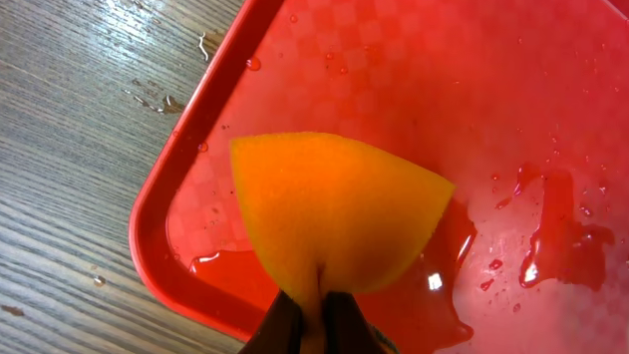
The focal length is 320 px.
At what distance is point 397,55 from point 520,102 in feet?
0.29

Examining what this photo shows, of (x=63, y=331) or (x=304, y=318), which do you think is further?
(x=63, y=331)

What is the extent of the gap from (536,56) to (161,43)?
0.731 ft

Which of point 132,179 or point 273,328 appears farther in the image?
point 132,179

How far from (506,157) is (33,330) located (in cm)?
29.7

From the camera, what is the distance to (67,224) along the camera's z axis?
173 millimetres

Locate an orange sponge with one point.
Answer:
(336, 212)

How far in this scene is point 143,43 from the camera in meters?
0.17

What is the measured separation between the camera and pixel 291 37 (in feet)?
0.58

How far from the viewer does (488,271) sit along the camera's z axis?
21.5 centimetres

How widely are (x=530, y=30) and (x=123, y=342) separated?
309 mm

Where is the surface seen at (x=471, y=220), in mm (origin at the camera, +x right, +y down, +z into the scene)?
(102, 28, 209)

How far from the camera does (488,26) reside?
0.19 meters

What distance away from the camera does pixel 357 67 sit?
0.18 m

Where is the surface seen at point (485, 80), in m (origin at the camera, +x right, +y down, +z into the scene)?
(0.106, -0.060, 0.198)

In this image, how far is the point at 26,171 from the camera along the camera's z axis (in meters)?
0.17

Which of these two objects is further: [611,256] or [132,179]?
[611,256]

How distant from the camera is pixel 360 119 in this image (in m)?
0.19
